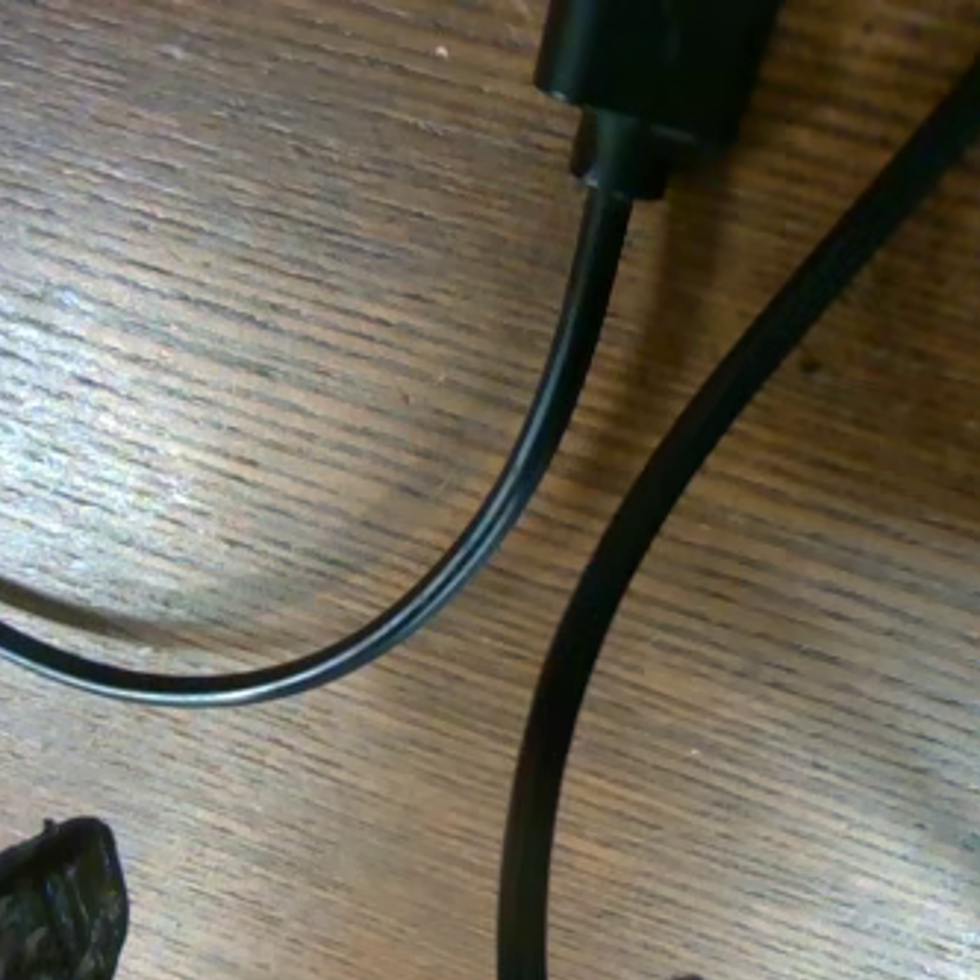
Q1. Is 5 in more than the distance from the fingertips to the plug? True or false?
A1. True

